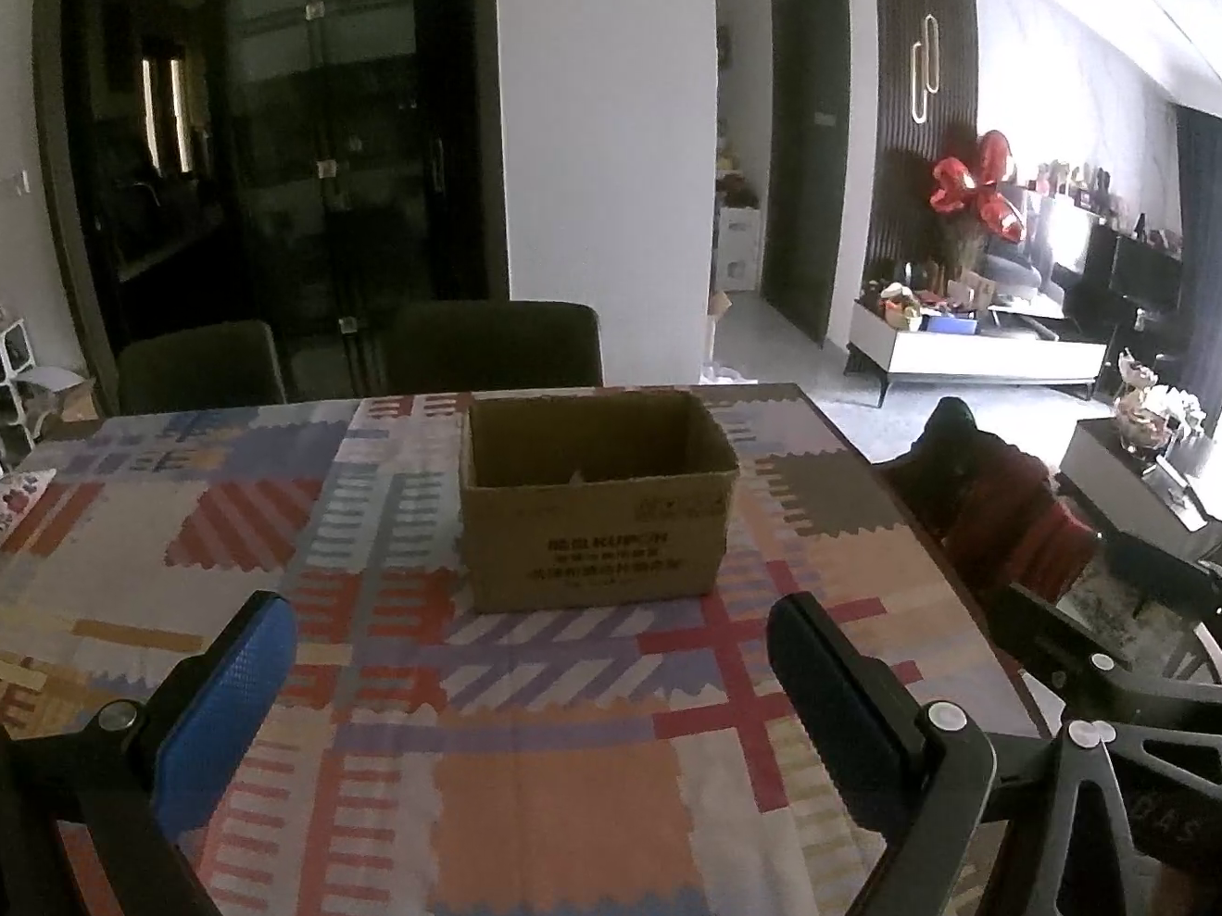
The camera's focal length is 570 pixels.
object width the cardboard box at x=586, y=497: 221 mm
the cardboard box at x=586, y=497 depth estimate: 444 mm
